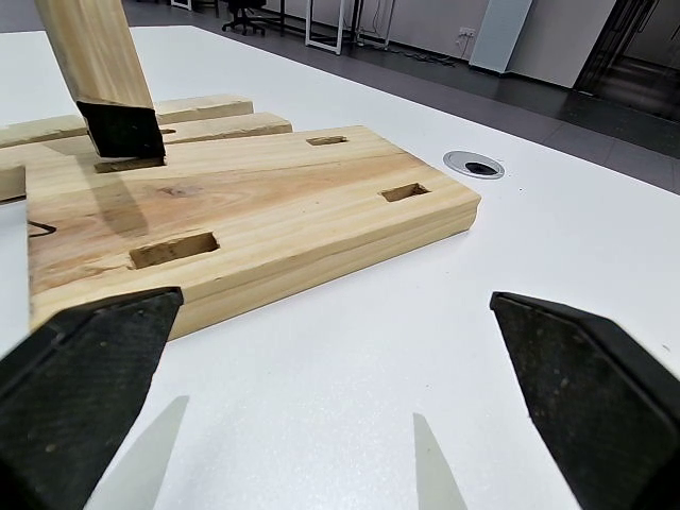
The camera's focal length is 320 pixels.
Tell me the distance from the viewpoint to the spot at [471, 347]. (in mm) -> Maybe 151mm.
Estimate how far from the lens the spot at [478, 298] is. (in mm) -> Looks like 177mm.
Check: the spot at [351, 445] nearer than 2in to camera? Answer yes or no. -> No
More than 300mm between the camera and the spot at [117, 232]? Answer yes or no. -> No
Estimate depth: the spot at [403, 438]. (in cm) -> Maybe 11.8cm.
